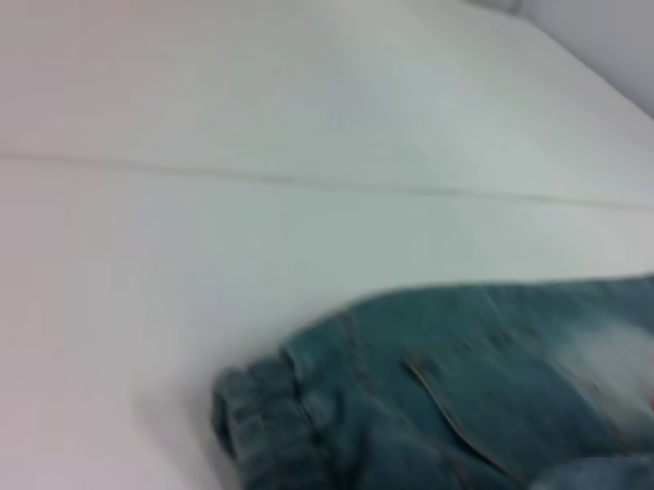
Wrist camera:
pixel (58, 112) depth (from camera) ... 0.431 m
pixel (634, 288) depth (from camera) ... 0.526 m
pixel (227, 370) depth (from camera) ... 0.286 m
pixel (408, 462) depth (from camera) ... 0.292 m
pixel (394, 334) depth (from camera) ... 0.364 m
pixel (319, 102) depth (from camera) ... 0.599 m
